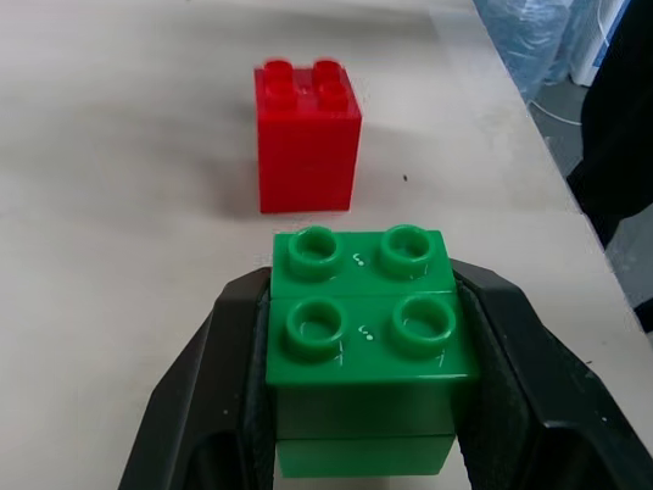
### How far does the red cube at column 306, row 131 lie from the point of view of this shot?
141 mm

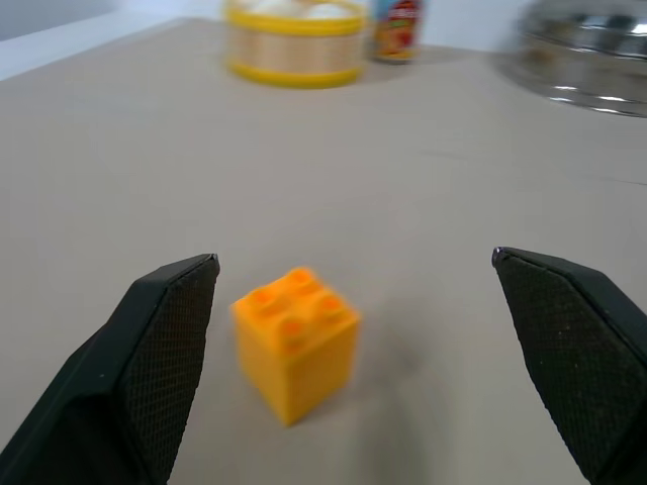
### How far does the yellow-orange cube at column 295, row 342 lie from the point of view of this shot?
126 mm

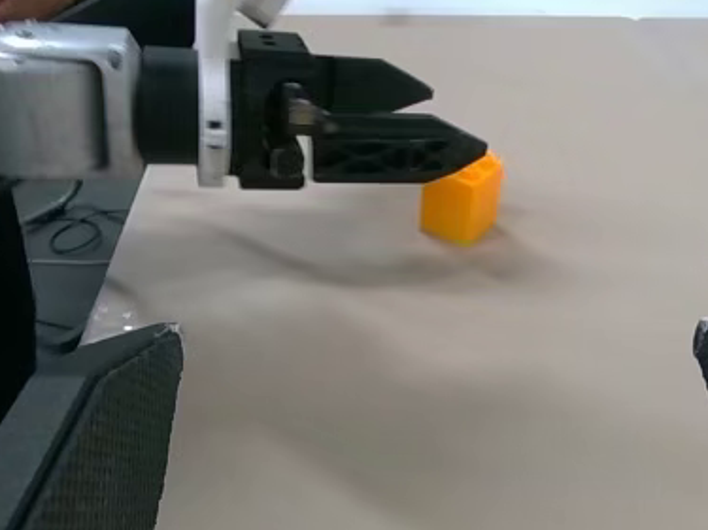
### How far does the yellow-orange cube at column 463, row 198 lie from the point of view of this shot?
356 mm

